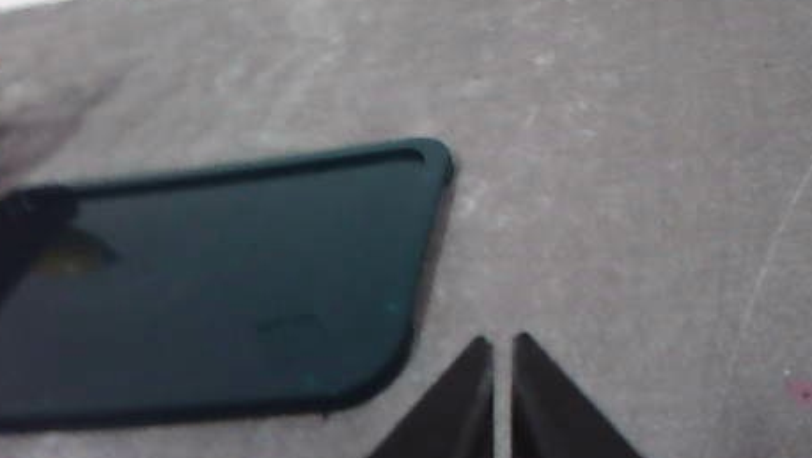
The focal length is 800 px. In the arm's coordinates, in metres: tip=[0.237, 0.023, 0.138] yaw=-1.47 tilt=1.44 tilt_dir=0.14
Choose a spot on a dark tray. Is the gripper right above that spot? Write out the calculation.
Dark tray: at (183, 279)
Spot straight below the gripper: below the picture
Error right in the picture ≈ -0.172 m
Error up in the picture ≈ 0.196 m
Picture right, in the arm's axes = (cos(yaw), sin(yaw)) = (cos(-1.47), sin(-1.47)) = (0.101, -0.995)
Picture up, in the arm's axes = (-sin(yaw), cos(yaw)) = (0.995, 0.101)
Move = error right * picture right + error up * picture up = -0.172 * (0.101, -0.995) + 0.196 * (0.995, 0.101) = (0.178, 0.191) m
New position = tip + move = (0.237, 0.023) + (0.178, 0.191) = (0.415, 0.214) m
Distance to move = sqrt(0.178^2 + 0.191^2) = 0.261 m
Lined up (within 0.02 m)? 0.261 >= 0.02, so no
